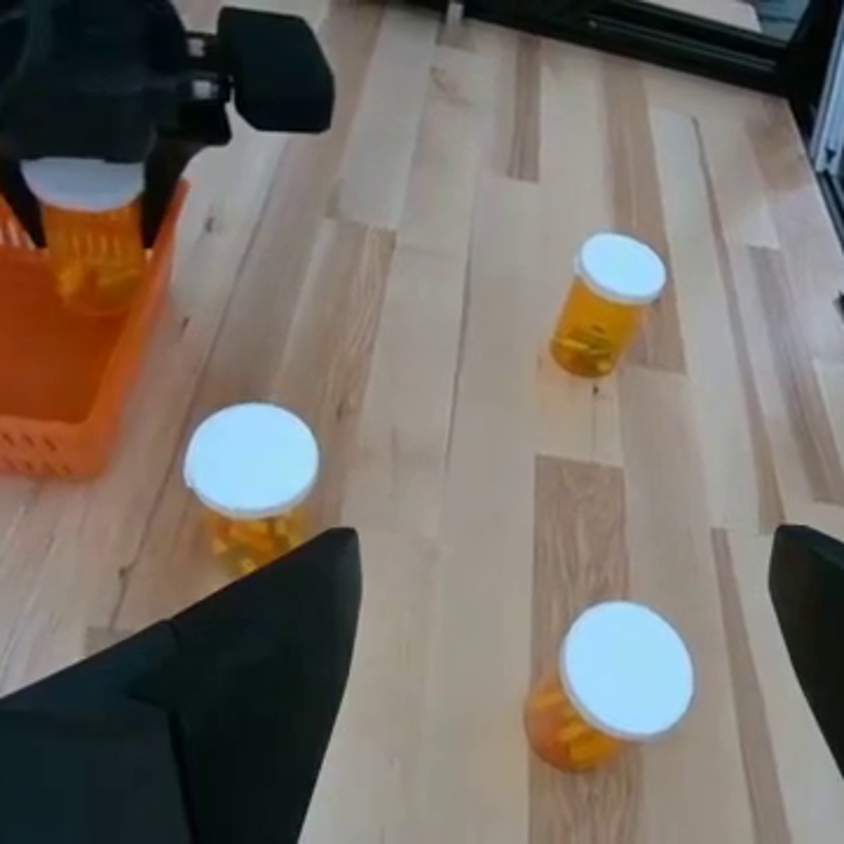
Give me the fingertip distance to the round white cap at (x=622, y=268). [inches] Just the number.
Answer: 11.4
